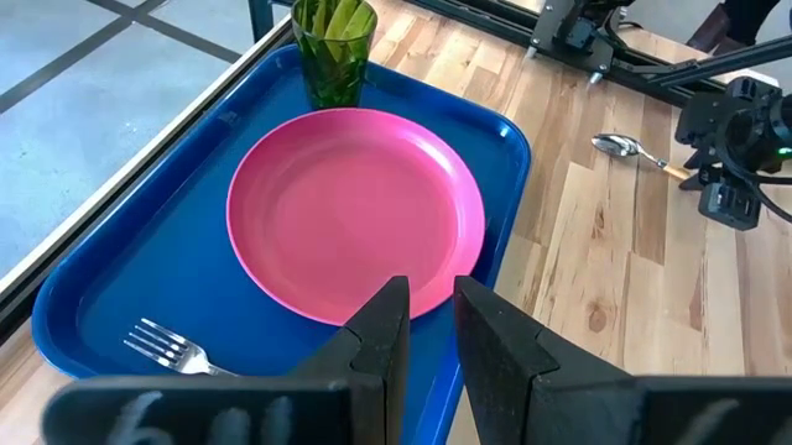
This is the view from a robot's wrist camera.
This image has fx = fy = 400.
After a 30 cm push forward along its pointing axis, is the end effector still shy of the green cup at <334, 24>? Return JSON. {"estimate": true}
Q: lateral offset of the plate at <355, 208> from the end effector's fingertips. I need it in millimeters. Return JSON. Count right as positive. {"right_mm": -57}
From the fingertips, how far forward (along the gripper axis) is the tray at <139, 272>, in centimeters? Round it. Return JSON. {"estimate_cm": 23}
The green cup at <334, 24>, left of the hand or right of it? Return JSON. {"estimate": "left"}
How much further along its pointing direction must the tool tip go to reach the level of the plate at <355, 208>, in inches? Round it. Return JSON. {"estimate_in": 12}
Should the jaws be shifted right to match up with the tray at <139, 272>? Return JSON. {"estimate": false}
